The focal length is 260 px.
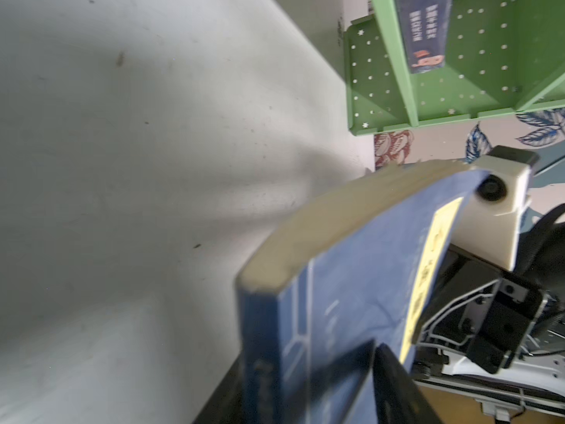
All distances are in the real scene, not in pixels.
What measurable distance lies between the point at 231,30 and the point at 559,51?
33.7 centimetres

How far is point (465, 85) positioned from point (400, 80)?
0.869ft

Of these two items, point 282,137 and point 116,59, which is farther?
point 282,137

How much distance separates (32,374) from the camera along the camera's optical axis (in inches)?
4.28

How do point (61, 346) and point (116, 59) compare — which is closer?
point (61, 346)

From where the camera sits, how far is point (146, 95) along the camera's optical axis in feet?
0.493

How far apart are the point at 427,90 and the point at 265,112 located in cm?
34.2

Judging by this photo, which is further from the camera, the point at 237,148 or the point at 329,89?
the point at 329,89

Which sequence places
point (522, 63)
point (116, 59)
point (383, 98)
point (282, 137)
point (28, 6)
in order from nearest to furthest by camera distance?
point (28, 6) < point (116, 59) < point (282, 137) < point (522, 63) < point (383, 98)

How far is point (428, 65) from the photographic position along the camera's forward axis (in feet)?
0.655

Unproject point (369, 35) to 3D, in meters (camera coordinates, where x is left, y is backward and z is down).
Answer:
(-0.163, -0.461, -0.306)

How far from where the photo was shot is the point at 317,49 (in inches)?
14.50

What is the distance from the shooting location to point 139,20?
147 mm

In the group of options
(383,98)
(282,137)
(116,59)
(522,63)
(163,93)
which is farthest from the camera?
(383,98)

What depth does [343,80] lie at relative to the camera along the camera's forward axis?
0.473m

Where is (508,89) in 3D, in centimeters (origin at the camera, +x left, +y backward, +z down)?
(-35.5, -36.5, -18.0)

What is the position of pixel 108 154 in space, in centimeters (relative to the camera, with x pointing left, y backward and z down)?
(8.1, -13.3, -2.6)

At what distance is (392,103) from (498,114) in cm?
16.6

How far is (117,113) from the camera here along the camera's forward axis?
13.7 centimetres

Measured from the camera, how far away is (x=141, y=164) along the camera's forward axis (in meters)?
0.147

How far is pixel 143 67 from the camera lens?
14.8cm

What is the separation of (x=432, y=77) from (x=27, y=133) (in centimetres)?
50.8

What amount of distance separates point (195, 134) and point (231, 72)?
2.52 inches
